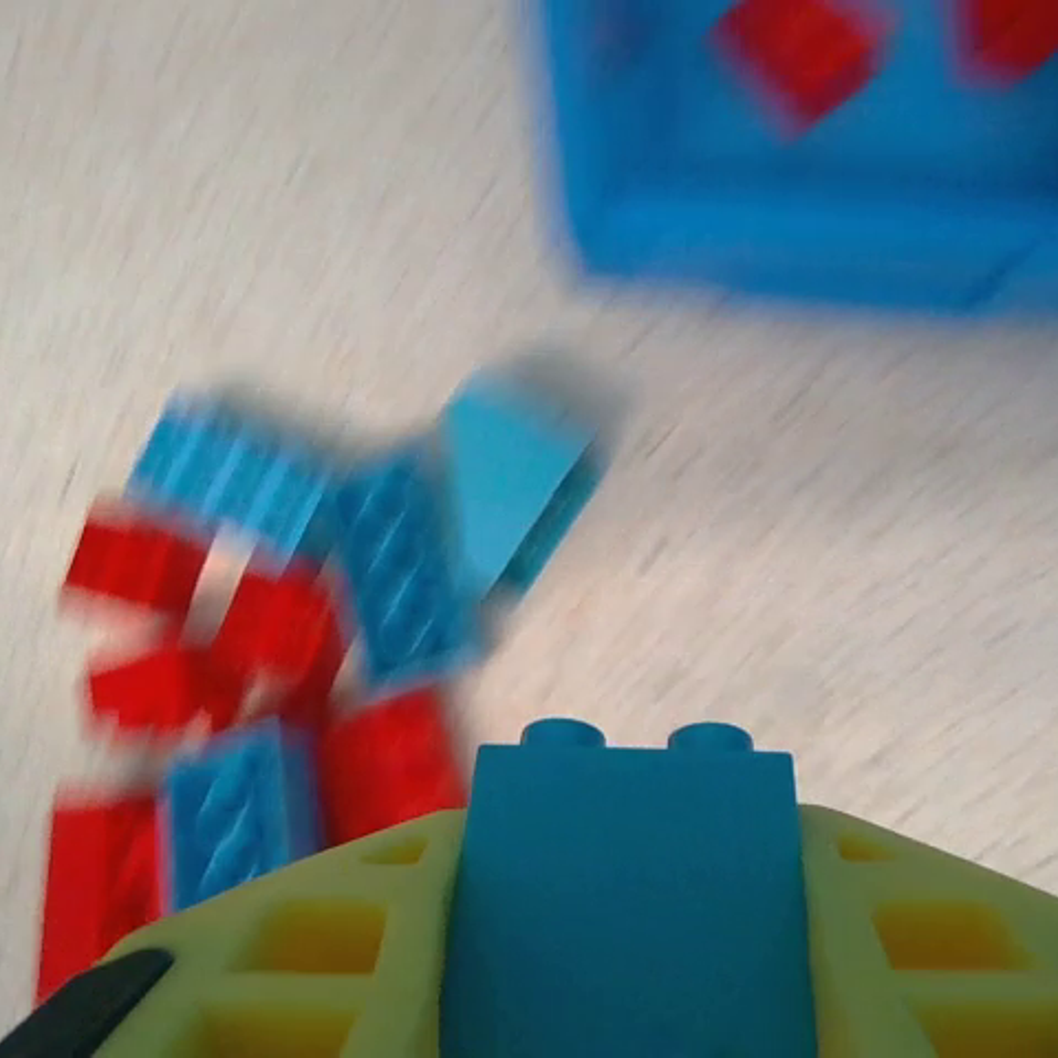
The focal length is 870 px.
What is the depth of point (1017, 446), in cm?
24.2
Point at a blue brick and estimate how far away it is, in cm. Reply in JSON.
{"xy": [629, 920], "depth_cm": 7.4}
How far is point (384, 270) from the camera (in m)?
0.288
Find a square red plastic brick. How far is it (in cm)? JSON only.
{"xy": [135, 560], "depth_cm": 26.1}
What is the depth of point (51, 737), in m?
0.277
